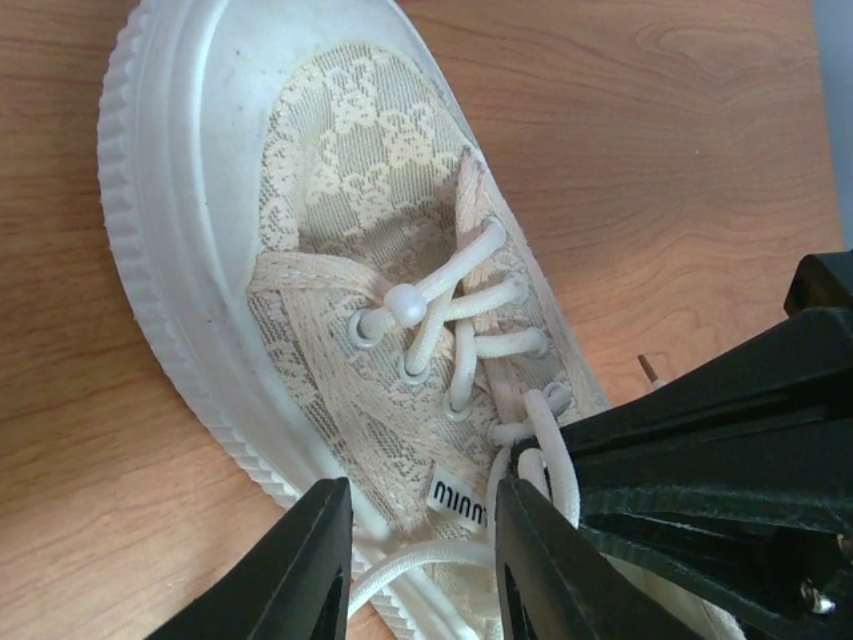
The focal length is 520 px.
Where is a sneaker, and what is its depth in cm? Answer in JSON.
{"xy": [341, 299], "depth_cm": 11.3}
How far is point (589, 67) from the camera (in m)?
0.255
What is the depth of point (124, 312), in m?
0.129
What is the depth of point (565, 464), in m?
0.109
